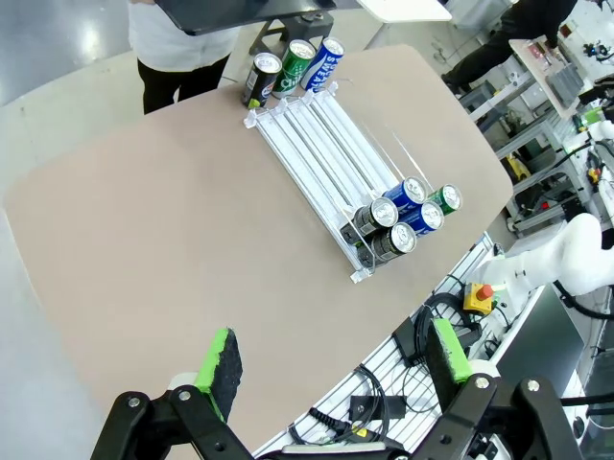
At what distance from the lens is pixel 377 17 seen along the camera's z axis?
101.9cm

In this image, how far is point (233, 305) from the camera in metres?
0.54

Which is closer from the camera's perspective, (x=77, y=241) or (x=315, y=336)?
(x=77, y=241)

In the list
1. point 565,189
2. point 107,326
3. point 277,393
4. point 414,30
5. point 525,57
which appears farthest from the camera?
point 414,30

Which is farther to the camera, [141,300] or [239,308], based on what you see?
[239,308]

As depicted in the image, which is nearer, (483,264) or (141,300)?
(141,300)

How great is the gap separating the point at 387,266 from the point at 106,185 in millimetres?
542

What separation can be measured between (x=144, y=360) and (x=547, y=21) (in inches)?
102.76

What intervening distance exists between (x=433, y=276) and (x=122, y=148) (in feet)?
2.21

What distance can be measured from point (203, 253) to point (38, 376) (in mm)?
1056

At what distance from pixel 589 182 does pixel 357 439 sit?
7.255 ft

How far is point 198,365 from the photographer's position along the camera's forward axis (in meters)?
0.49

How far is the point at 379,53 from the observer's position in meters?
0.90

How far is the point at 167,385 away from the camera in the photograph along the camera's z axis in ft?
1.52

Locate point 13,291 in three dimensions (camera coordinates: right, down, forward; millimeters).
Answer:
(-1143, 226, 1000)

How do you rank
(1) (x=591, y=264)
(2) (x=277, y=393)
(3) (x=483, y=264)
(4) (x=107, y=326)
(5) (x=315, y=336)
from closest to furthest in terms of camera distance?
(4) (x=107, y=326), (2) (x=277, y=393), (5) (x=315, y=336), (1) (x=591, y=264), (3) (x=483, y=264)

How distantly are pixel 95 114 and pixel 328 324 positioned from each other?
153.1 centimetres

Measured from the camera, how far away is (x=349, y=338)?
602 millimetres

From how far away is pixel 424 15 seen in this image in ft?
3.76

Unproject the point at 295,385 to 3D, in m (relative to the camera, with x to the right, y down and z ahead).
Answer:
(-0.018, 0.252, 0.540)

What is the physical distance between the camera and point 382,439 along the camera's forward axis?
0.67 meters

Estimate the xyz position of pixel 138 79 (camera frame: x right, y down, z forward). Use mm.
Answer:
(-877, -813, 1551)

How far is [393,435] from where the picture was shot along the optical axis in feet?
2.36
